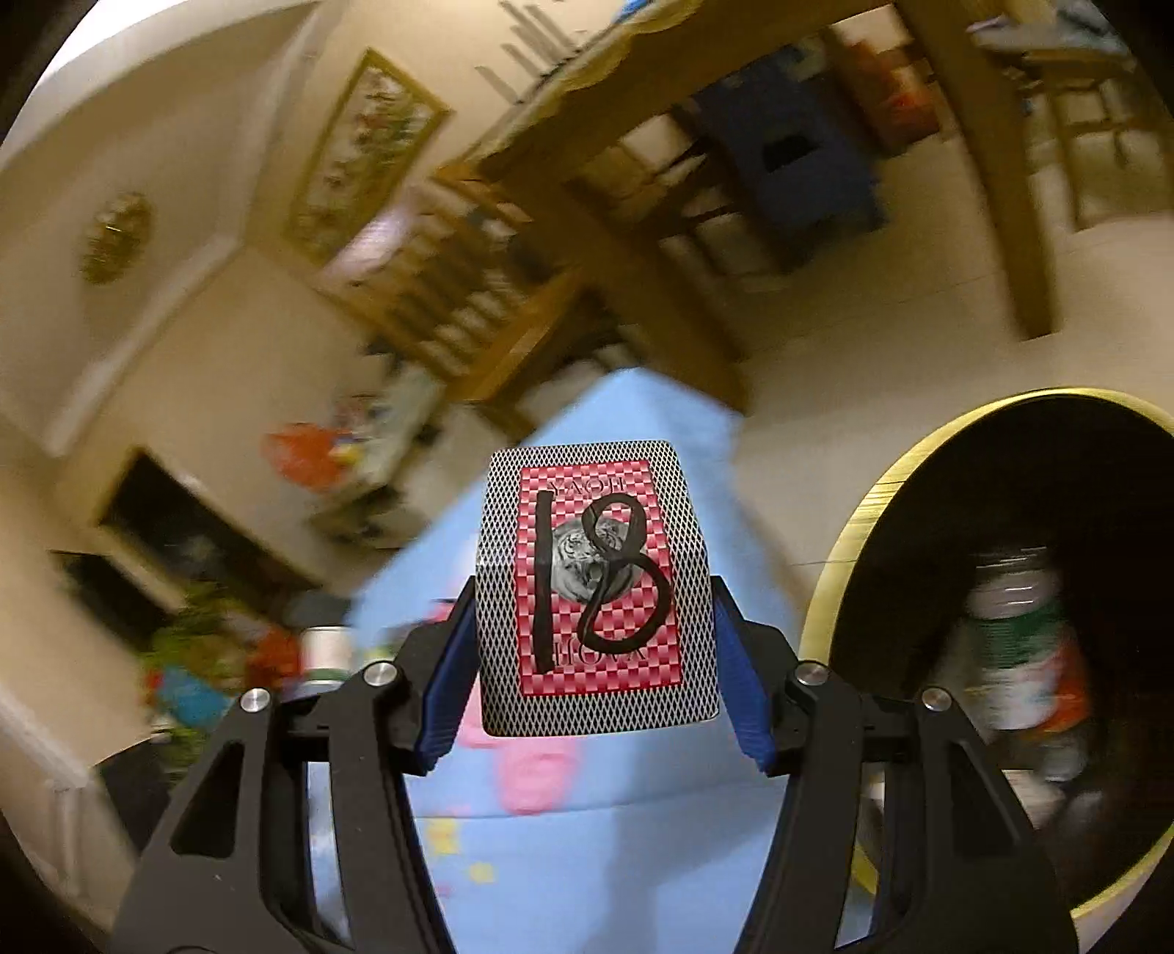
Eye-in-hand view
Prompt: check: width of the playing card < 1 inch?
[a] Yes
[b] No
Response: [b] No

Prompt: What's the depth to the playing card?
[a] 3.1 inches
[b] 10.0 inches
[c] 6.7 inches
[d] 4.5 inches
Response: [d] 4.5 inches

